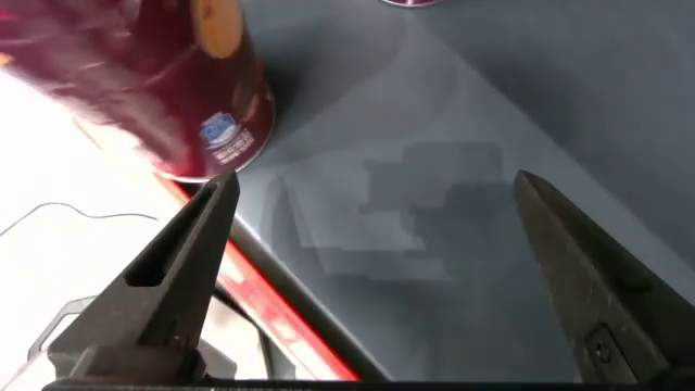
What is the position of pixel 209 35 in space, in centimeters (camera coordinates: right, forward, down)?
(-3.7, 9.5, -4.4)

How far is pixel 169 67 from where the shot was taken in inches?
3.61

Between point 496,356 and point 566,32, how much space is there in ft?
0.568

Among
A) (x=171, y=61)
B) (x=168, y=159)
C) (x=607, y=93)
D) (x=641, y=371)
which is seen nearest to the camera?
(x=641, y=371)

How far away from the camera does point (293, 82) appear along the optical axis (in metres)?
0.177

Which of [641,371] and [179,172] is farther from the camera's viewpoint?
[179,172]

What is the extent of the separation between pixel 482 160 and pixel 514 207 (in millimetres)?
27

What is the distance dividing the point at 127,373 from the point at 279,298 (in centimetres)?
9.6

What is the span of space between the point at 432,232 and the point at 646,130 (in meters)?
0.128

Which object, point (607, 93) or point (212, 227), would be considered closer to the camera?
point (212, 227)

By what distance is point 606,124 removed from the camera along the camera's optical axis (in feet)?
0.606

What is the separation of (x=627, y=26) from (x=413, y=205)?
161 mm

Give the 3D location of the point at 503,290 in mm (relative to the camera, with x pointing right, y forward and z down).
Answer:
(71, 163, 42)

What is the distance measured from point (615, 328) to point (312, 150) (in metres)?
0.130

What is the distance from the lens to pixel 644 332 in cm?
6.6

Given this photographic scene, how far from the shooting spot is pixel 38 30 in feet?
0.221

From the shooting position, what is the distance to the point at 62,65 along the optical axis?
7.7cm

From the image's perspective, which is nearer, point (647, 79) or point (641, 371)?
point (641, 371)

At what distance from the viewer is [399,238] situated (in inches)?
6.48

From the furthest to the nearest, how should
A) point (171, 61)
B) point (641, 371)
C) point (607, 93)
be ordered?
point (607, 93)
point (171, 61)
point (641, 371)

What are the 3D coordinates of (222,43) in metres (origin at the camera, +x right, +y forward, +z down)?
(-0.036, 0.102, -0.044)

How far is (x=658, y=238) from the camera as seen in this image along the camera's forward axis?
0.572 ft

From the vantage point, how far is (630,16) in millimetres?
199
